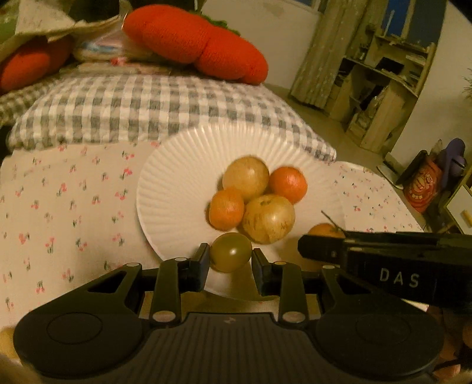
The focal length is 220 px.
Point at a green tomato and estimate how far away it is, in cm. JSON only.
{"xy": [232, 250], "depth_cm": 14.8}
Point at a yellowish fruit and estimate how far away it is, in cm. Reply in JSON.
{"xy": [269, 215], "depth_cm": 19.7}
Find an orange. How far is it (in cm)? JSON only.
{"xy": [287, 182], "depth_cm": 22.8}
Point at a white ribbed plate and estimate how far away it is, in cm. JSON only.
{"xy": [180, 176], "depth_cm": 22.8}
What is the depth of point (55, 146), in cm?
25.3
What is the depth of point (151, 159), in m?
0.212
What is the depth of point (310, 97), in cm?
200.4
